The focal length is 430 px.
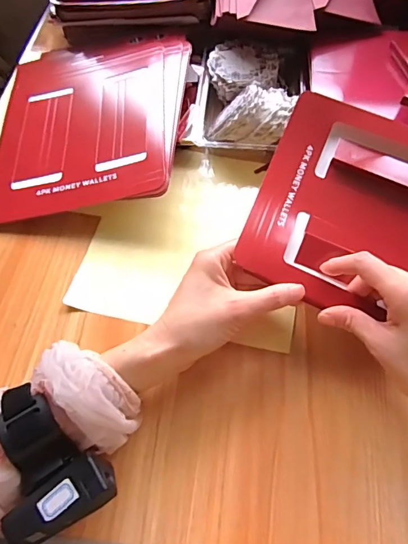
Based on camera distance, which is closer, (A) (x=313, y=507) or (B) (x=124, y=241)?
(A) (x=313, y=507)

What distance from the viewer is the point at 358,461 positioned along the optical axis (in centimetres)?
34.6

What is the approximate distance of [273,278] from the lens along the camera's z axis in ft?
1.192

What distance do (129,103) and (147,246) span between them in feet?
0.575

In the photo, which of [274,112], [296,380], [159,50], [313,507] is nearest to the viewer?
[313,507]

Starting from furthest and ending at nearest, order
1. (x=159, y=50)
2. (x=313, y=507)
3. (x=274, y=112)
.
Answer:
(x=159, y=50)
(x=274, y=112)
(x=313, y=507)

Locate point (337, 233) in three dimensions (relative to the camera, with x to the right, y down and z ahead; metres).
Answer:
(0.122, -0.035, 0.384)

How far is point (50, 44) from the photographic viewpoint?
1.970 ft

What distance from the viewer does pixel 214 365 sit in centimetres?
38.8

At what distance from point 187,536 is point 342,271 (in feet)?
0.767

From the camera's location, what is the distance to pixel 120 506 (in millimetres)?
346

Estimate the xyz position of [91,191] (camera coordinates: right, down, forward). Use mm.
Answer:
(-115, -84, 449)

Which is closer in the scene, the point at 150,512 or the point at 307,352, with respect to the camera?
the point at 150,512

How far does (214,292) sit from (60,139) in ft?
0.946

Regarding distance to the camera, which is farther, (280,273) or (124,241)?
(124,241)

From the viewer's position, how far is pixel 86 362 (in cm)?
32.3

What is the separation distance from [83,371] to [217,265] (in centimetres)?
12.9

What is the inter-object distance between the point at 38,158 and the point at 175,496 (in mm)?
371

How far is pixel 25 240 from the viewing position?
0.459m

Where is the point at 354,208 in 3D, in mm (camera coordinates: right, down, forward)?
(142, -60, 394)

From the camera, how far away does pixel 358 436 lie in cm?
35.5

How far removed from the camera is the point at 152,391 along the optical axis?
0.381 m

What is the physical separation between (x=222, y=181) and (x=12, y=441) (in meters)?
0.315
